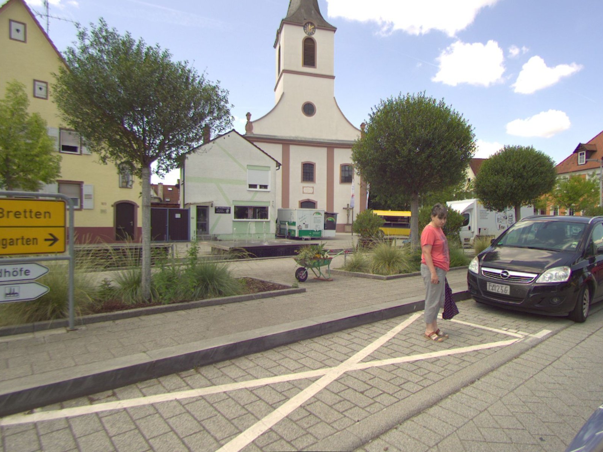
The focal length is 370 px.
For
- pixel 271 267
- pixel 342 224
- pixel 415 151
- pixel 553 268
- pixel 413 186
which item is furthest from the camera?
pixel 342 224

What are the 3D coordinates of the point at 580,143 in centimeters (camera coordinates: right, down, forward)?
(3293, -938, 4322)

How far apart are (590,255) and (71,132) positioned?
8.14m

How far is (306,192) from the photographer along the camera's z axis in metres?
47.8

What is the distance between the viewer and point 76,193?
2179 cm

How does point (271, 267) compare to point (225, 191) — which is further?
point (225, 191)

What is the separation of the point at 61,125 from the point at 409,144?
23.6 feet

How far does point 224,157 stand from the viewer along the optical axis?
93.2 feet

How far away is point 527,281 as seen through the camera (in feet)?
17.8

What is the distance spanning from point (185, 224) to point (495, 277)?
75.0 feet

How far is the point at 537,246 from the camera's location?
6018mm

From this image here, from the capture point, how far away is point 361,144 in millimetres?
10232

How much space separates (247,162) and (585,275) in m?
25.8

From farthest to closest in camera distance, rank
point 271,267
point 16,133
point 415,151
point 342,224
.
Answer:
point 342,224, point 16,133, point 271,267, point 415,151

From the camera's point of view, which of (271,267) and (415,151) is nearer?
(415,151)

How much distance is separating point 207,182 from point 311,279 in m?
21.3

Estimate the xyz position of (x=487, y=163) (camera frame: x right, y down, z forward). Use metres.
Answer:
(7.55, -2.45, 15.00)

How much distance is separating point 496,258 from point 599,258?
1.52 m

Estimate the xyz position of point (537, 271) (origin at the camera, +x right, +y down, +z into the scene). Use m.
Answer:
(3.52, 0.65, 5.49)

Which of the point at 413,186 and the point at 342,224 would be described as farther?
the point at 342,224

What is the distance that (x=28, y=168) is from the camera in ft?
47.9

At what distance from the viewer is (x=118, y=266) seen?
20.0ft

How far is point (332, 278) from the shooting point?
827 centimetres
